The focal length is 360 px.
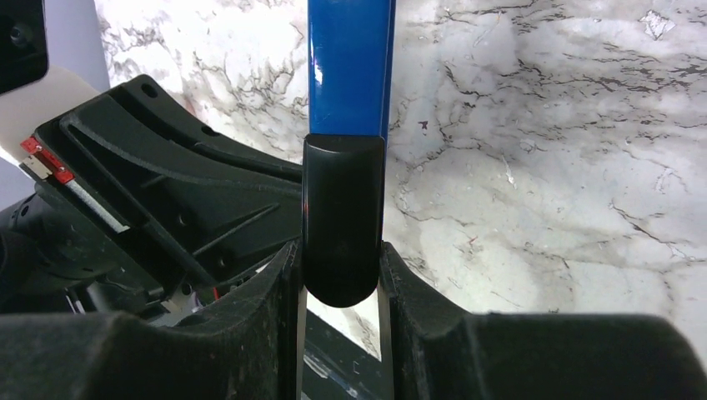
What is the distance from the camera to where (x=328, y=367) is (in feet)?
1.219

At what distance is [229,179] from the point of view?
0.161m

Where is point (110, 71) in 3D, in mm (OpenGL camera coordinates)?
(-348, 186, -507)

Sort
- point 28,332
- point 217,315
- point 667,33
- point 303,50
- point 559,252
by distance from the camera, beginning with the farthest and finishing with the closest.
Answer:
point 303,50 → point 559,252 → point 667,33 → point 217,315 → point 28,332

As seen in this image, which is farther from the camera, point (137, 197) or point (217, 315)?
point (137, 197)

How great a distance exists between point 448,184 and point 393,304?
14.2cm

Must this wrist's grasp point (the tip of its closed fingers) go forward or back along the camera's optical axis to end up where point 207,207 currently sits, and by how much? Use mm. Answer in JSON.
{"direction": "forward", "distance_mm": 21}

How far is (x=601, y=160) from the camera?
17.1cm

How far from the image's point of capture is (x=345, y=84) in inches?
4.82

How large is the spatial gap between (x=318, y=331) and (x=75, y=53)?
21.13 inches

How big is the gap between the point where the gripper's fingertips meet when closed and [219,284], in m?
0.073

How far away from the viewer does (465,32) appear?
0.634 feet

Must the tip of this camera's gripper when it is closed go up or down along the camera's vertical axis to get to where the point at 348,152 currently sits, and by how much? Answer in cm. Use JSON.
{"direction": "up", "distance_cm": 3.5}

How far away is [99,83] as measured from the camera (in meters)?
0.559

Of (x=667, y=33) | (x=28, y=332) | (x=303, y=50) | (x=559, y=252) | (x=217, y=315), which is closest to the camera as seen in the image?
(x=28, y=332)

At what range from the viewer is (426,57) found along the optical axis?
0.693 ft

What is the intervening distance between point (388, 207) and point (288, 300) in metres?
0.161

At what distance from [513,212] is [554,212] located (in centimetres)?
2.1

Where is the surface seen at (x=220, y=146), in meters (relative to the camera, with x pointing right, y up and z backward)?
(-0.065, 0.027, -0.175)

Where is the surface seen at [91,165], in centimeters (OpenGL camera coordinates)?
(-10.7, 1.5, -14.6)

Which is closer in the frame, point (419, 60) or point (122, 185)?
point (122, 185)

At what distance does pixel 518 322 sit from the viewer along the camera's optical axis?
3.3cm

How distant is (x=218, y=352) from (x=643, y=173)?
18.9 centimetres

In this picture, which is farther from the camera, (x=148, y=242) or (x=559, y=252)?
(x=559, y=252)

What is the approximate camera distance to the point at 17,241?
7.12 inches

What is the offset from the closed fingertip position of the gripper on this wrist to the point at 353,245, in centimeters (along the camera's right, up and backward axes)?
(0.5, 0.4, 2.1)

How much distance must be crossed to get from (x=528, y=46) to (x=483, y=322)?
179mm
